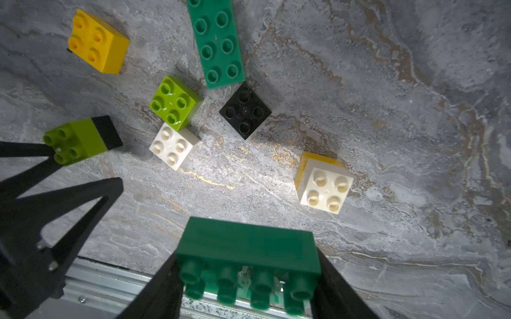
- will need to grip the black square at (245, 111), how wide is it
Give it in centimeters. Leave out the unit.
= 3.1
